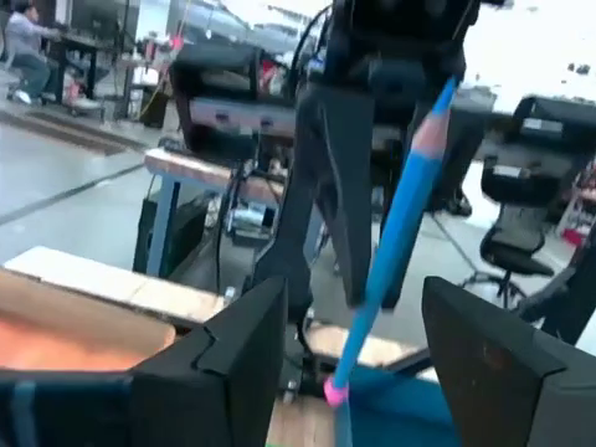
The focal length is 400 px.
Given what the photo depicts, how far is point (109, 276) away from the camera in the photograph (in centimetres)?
67.3

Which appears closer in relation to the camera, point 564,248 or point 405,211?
point 405,211

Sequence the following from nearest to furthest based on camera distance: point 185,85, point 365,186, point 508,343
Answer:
point 508,343
point 365,186
point 185,85

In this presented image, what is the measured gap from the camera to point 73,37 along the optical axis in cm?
493.3

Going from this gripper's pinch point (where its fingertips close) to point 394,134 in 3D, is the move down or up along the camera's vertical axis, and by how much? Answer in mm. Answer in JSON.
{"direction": "up", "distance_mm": 59}

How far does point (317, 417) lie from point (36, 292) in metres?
0.386

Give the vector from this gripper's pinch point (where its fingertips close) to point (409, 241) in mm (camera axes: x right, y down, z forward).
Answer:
(17, -14, 14)

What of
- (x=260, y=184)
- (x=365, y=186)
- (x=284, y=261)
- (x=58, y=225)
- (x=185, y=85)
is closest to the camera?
(x=365, y=186)

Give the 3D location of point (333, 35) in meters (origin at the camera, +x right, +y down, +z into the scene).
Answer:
(0.015, -0.078, 0.167)

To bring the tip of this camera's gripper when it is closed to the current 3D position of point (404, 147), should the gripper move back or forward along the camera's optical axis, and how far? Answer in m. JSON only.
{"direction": "forward", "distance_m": 0.068}

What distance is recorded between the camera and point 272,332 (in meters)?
0.085

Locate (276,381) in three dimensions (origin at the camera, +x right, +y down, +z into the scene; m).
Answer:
(-0.005, 0.036, 0.091)

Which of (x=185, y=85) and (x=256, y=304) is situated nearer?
(x=256, y=304)

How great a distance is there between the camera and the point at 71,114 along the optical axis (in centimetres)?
533.4

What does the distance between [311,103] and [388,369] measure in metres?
0.430

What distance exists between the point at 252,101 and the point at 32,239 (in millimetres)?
2783

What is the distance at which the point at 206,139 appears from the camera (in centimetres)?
19.8

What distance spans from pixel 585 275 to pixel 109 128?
18.520ft

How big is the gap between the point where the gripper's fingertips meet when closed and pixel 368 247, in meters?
0.034

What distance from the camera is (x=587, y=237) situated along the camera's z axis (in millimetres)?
432

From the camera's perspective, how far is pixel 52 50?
16.157 ft

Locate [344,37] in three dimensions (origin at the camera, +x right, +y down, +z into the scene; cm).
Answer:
(2.0, -7.7, 16.6)

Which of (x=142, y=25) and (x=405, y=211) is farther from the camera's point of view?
(x=142, y=25)

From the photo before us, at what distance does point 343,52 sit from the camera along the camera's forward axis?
168mm

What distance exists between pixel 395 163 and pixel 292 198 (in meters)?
0.316

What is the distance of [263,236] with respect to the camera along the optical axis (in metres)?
2.613

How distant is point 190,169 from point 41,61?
462.7 cm
